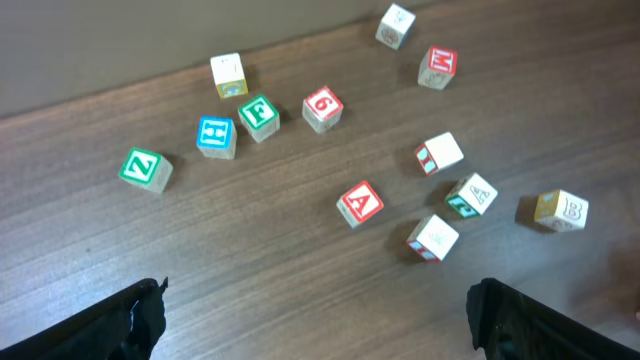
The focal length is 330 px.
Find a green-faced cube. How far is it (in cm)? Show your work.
Pixel: (258, 113)
Edge pixels: (249, 102), (271, 134)
Apparent size = sqrt((271 - 249)^2 + (134 - 102)^2) = 39 px
Physical size ≈ 3.8 cm
Distance from the camera = focal length * physical size / apparent size = 330 * 3.8 / 39 = 32.2 cm
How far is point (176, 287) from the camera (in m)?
0.29
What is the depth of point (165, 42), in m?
0.32
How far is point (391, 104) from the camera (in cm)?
36.2
